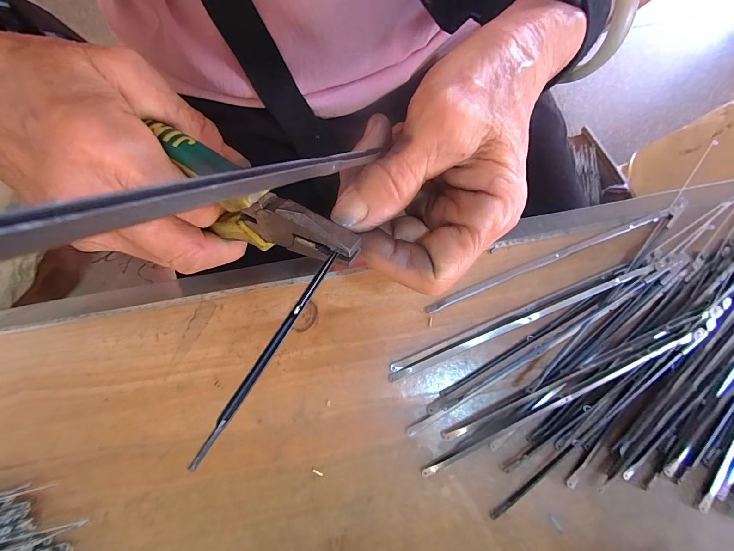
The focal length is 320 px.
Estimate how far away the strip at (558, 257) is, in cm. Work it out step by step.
Opposite edges: (425, 309), (665, 213)
Physical span ≈ 16.9 cm
Apparent span = √((665 - 425)² + (309 - 213)²) = 258 px
Depth = focal length · physical span / apparent span = 320 · 16.9 / 258 = 21.0 cm
